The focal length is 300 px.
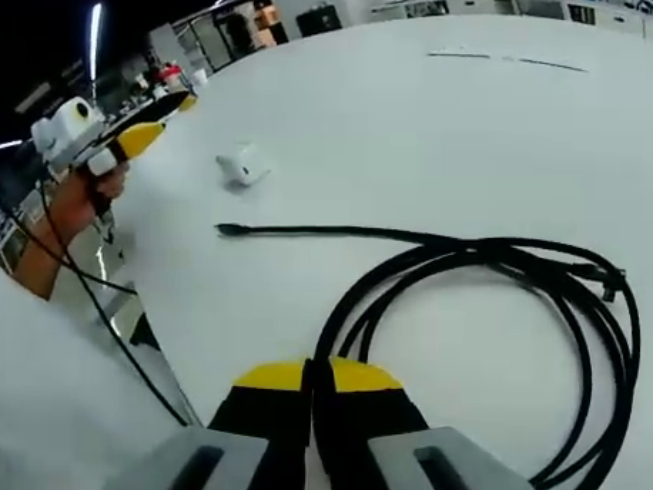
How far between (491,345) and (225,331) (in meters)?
0.153

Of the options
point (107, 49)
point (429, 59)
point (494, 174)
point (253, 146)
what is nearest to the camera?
point (494, 174)

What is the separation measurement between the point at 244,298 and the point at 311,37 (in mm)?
1485

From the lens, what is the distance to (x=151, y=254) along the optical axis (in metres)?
0.281

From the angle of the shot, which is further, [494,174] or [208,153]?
[208,153]

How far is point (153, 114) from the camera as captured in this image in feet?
0.927

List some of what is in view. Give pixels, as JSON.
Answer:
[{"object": "coiled Type-C cable", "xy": [485, 295]}]

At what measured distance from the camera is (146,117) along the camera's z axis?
0.281 m

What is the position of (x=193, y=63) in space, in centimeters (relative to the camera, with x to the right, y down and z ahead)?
(-283.0, -386.0, 511.3)

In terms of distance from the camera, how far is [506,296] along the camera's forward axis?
0.133m

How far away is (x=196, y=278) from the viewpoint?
22.7 centimetres

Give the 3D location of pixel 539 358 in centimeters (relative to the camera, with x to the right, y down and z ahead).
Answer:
(9.7, 5.3, 10.5)

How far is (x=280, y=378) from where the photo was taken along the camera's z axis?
0.313ft

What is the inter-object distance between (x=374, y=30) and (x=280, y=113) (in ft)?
2.310

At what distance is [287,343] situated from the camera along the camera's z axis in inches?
6.30

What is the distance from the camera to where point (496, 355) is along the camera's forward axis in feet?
0.381

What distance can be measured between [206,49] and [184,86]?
228.22 inches

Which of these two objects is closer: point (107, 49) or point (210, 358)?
point (210, 358)
